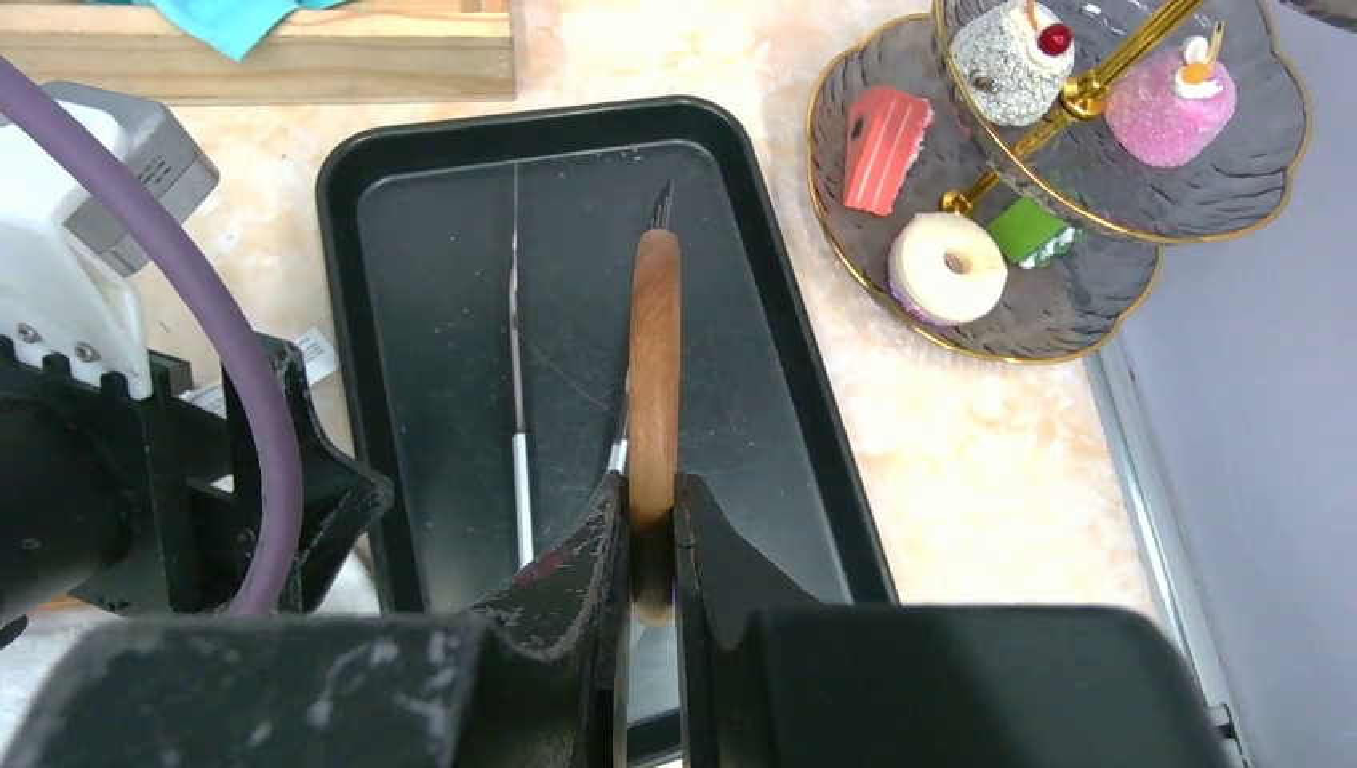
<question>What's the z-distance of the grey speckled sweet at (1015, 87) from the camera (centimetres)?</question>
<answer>31.1 centimetres from the camera.</answer>
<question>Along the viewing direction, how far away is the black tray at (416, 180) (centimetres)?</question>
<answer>Somewhere near 38.9 centimetres.</answer>
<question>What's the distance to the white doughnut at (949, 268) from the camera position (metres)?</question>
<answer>The depth is 0.411 metres.</answer>
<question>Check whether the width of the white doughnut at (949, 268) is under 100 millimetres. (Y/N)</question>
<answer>Y</answer>
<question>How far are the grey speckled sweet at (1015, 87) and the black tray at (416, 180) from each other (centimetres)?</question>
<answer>Best guess: 31.1 centimetres.</answer>
